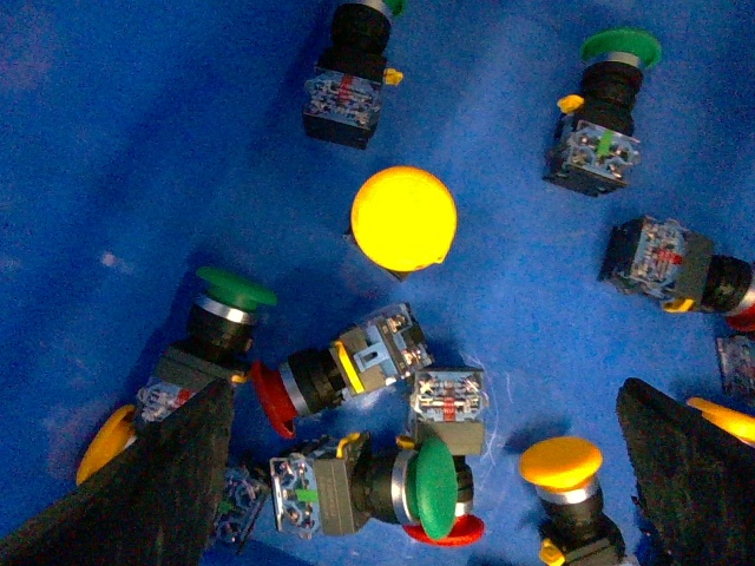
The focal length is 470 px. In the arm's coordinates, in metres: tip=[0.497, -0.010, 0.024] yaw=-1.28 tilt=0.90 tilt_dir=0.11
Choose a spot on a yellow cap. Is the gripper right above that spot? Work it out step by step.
Yellow cap: at (405, 218)
Going straight down, the gripper lands at: (327, 429)
Offset right in the picture ≈ 0.008 m
Offset up in the picture ≈ 0.061 m
Picture right, in the arm's axes = (cos(yaw), sin(yaw)) = (cos(-1.28), sin(-1.28)) = (0.287, -0.958)
Picture up, in the arm's axes = (-sin(yaw), cos(yaw)) = (0.958, 0.287)
Move = offset right × picture right + offset up × picture up = 0.008 × (0.287, -0.958) + 0.061 × (0.958, 0.287) = (0.061, 0.010) m
New position = tip + move = (0.497, -0.010) + (0.061, 0.010) = (0.558, 0.000) m
Distance to move = √(0.061² + 0.010²) = 0.062 m
Lined up (within 0.02 m)? 0.062 ≥ 0.02, so no
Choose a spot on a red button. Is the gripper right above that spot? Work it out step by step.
Red button: at (273, 399)
Going straight down, the gripper lands at: (327, 429)
Offset right in the picture ≈ -0.027 m
Offset up in the picture ≈ 0.009 m
Picture right, in the arm's axes = (cos(yaw), sin(yaw)) = (cos(-1.28), sin(-1.28)) = (0.287, -0.958)
Picture up, in the arm's axes = (-sin(yaw), cos(yaw)) = (0.958, 0.287)
Move = offset right × picture right + offset up × picture up = -0.027 × (0.287, -0.958) + 0.009 × (0.958, 0.287) = (0.001, 0.028) m
New position = tip + move = (0.497, -0.010) + (0.001, 0.028) = (0.498, 0.018) m
Distance to move = √(0.001² + 0.028²) = 0.028 m
Lined up (within 0.02 m)? 0.028 ≥ 0.02, so no
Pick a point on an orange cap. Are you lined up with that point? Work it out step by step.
Orange cap: at (560, 464)
Going straight down, the gripper lands at: (327, 429)
Offset right in the picture ≈ 0.098 m
Offset up in the picture ≈ -0.014 m
Picture right, in the arm's axes = (cos(yaw), sin(yaw)) = (cos(-1.28), sin(-1.28)) = (0.287, -0.958)
Picture up, in the arm's axes = (-sin(yaw), cos(yaw)) = (0.958, 0.287)
Move = offset right × picture right + offset up × picture up = 0.098 × (0.287, -0.958) + (-0.014) × (0.958, 0.287) = (0.015, -0.098) m
New position = tip + move = (0.497, -0.010) + (0.015, -0.098) = (0.512, -0.108) m
Distance to move = √(0.015² + (-0.098)²) = 0.099 m
Lined up (within 0.02 m)? 0.099 ≥ 0.02, so no
